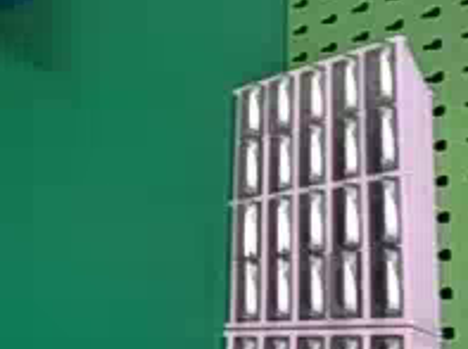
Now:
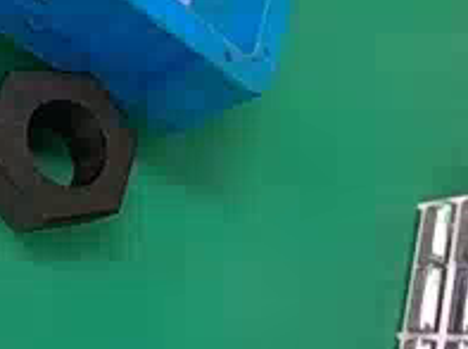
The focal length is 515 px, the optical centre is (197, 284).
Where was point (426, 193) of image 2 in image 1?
[238, 81]
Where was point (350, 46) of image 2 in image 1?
out of view
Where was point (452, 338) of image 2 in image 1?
[272, 196]
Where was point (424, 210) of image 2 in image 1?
[239, 94]
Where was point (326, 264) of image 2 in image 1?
[164, 140]
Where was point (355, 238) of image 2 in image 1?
[185, 118]
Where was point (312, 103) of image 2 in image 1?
out of view
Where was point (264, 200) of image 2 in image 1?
[102, 79]
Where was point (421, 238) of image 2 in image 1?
[239, 120]
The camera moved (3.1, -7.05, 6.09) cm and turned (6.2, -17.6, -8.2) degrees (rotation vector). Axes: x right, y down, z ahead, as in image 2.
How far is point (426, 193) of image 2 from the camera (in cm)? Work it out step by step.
Same point in image 1: (238, 81)
Lens distortion: small
With the camera's turn undone = (238, 81) rotated by (-6.2, 17.6, 8.2) degrees = (429, 149)
Parallax in y = 149 - 193 = -44 px
Pixels from centre = 149 - 284 = -135 px
Depth = (focal length × move down - pixels from centre × move ahead) / parallax = (515 × (-7.05) - (-135) × 6.09) / (-44) = (-3630.75 - (-822.15)) / (-44) = -2808.6 / (-44) = 63.8 cm
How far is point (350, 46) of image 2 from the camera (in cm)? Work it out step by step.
Same point in image 1: out of view, so can't triangulate
Depth ≈ 54.6 cm
